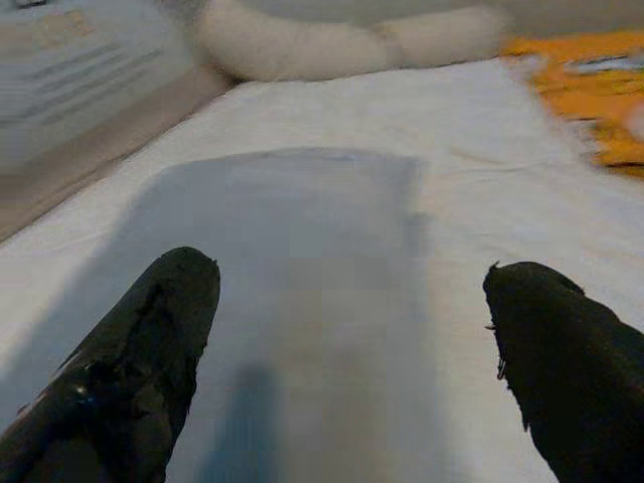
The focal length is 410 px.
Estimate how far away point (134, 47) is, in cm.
80.2
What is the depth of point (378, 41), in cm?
96.0
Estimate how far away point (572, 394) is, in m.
0.071
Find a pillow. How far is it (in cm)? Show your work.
Location: (258, 45)
Edges: (199, 39), (498, 46)
Apparent span = sqrt((498 - 199)**2 + (46 - 39)**2) = 299 px
Actual span ~ 70.0 cm
Distance from the camera = focal length * actual span / apparent span = 410 * 70.0 / 299 = 96.0 cm
